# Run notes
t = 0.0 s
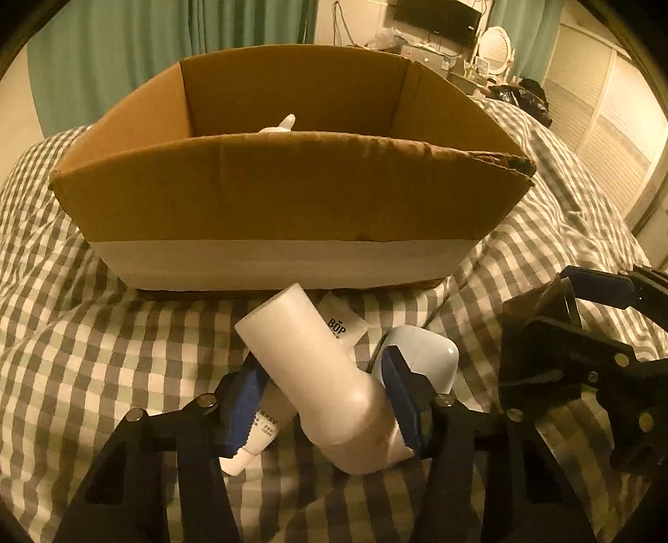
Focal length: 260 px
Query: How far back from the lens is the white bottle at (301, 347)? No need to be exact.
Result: 92 mm
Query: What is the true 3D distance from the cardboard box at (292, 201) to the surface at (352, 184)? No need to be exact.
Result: 21 mm
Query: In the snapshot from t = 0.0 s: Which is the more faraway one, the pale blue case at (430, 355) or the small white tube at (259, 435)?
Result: the pale blue case
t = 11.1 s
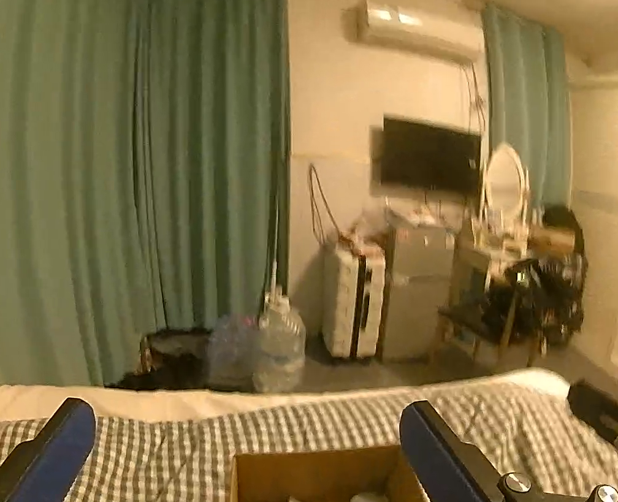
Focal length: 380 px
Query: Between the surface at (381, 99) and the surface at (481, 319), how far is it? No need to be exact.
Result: 1471 mm
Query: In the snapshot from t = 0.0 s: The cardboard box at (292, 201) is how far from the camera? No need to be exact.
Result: 84 mm
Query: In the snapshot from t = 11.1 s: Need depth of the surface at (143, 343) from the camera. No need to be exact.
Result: 1986 mm
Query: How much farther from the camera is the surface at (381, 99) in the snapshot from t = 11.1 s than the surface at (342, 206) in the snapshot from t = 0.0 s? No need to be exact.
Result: 2221 mm
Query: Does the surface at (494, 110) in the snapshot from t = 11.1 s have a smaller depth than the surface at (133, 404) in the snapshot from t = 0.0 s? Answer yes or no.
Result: no
